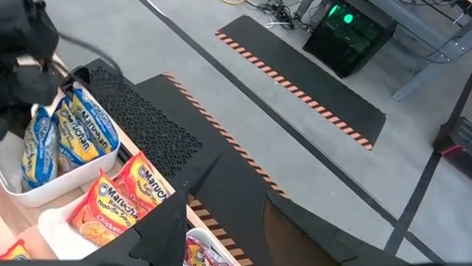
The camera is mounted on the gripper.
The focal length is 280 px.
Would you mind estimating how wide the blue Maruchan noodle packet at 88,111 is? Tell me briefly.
Roughly 4.3 cm.
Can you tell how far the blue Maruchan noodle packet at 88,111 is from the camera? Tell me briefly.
50.8 cm.
